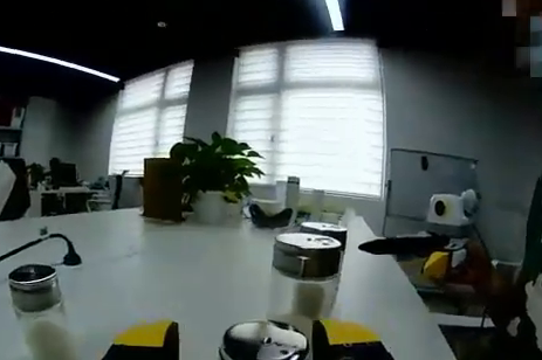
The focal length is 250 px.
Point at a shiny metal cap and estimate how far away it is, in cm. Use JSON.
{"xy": [303, 255], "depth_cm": 17.4}
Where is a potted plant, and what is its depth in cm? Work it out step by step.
Position in the image: (218, 167)
Endpoints: (183, 186), (256, 164)
Apparent size = √((256 − 183)² + (186 − 164)²) = 76 px
Actual size ≈ 30.6 cm
Distance = focal length × actual size ÷ apparent size = 250 × 30.6 ÷ 76 = 100.7 cm
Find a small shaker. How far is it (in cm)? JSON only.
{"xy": [265, 354], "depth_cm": 9.7}
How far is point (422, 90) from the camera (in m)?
1.808
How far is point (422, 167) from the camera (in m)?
1.717
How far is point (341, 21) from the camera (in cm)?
167.2
